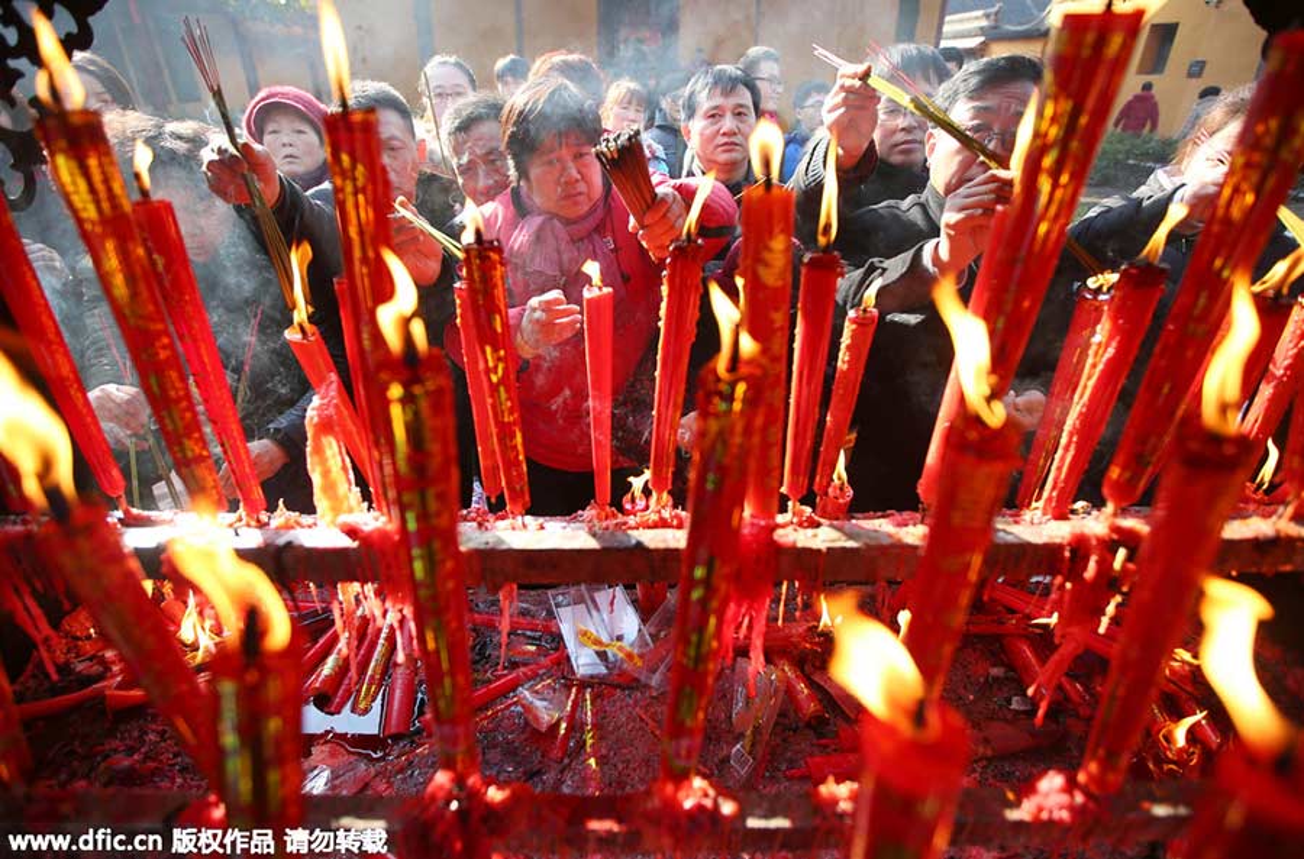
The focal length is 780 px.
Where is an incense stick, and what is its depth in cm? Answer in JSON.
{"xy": [251, 184], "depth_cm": 84.6}
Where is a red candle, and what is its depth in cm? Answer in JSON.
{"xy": [709, 555], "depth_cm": 52.6}
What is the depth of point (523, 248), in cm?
123.9
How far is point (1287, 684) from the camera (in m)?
0.876
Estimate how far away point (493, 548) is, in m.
0.682
